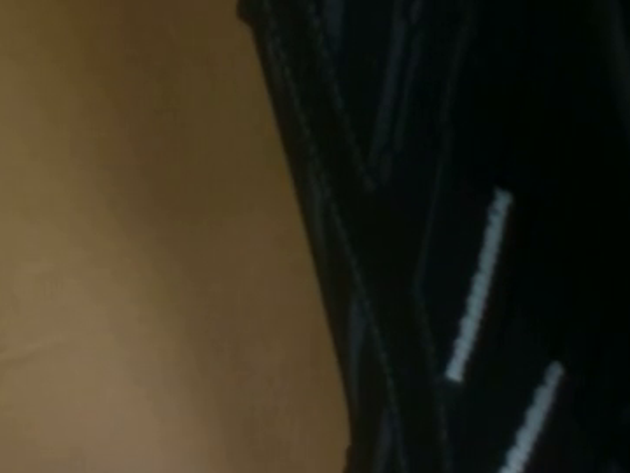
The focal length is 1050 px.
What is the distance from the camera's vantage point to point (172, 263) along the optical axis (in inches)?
10.17

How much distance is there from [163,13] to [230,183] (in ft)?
0.144

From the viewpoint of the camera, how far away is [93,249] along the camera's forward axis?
0.251 metres

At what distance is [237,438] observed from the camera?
26.4cm

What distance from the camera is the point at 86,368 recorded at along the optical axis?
250 mm

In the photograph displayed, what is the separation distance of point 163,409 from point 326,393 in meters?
0.043

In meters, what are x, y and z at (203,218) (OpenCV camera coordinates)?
(-0.028, -0.005, 0.261)

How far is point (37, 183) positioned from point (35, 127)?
0.51 inches

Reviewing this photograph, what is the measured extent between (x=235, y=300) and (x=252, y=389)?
0.076ft

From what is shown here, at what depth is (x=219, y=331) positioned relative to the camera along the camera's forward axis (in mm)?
263

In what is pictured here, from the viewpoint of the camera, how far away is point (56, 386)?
247mm

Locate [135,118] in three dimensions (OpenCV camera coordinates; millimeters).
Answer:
(-43, -28, 255)

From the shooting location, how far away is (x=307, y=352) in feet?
0.888

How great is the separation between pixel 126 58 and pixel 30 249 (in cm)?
5.1

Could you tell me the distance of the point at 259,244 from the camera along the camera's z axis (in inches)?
10.50

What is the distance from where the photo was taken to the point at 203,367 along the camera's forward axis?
261mm

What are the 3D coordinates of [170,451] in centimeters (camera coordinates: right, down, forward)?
(-3.5, 5.3, 25.8)
